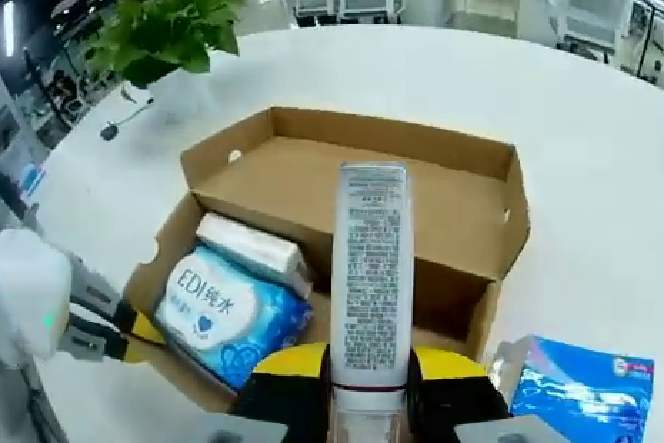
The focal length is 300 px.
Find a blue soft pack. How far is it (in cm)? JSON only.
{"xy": [586, 390], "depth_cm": 13.4}
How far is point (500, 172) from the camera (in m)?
0.284
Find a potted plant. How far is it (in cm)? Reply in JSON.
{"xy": [166, 27], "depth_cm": 40.2}
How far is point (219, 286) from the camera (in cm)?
23.2
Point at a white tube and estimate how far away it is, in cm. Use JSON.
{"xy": [370, 273], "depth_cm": 9.9}
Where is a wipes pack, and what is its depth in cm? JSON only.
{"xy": [219, 312], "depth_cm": 21.7}
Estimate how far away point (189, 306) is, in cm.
22.4
